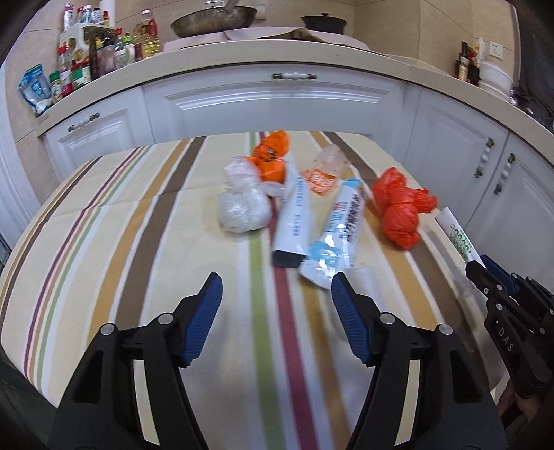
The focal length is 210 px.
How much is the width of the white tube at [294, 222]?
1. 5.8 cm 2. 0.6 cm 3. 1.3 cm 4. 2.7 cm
4

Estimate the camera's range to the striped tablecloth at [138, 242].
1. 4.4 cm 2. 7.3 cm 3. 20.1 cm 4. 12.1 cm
3

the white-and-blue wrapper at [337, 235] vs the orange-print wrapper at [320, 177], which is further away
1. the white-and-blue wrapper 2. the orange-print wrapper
2

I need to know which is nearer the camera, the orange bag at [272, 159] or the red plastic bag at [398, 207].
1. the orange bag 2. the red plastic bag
2

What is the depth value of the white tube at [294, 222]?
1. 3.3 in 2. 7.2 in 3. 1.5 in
2

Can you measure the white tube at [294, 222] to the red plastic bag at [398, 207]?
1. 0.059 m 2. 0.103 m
2

